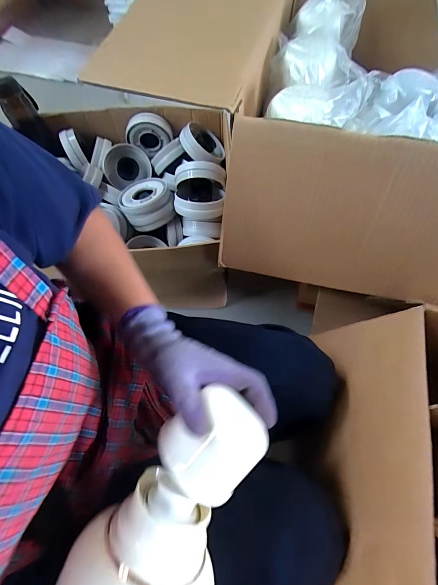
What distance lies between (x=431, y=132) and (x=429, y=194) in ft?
0.24

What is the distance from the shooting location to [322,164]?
36.0 cm

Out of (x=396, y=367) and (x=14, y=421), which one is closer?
(x=14, y=421)

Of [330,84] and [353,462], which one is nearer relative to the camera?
[353,462]

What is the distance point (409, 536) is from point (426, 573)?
2.7 cm

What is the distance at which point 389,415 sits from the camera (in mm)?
372

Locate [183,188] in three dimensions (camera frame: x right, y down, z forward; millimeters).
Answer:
(-85, -250, 725)

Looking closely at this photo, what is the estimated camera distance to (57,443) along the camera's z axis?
0.24 metres

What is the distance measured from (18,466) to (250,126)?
0.38 metres

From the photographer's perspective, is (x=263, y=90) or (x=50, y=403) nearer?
(x=50, y=403)

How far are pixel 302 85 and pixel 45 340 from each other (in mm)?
432

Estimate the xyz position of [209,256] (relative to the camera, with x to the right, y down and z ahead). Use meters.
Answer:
(-0.019, -0.073, 0.610)

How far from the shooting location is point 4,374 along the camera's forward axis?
205 mm

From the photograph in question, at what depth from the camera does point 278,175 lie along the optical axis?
38.8 centimetres

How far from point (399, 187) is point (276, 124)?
0.16 m

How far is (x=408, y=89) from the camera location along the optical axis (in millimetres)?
438

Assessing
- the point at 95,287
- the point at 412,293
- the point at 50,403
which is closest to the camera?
the point at 50,403

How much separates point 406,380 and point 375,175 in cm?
24.7

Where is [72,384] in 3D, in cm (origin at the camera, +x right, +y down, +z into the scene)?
(-12.3, 7.7, 25.3)

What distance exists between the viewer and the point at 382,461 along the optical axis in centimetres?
35.6

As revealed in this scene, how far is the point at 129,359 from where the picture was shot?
0.39 metres

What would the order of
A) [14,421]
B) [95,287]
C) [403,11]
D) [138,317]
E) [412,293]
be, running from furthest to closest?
[403,11], [412,293], [95,287], [138,317], [14,421]

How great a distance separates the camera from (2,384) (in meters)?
0.20
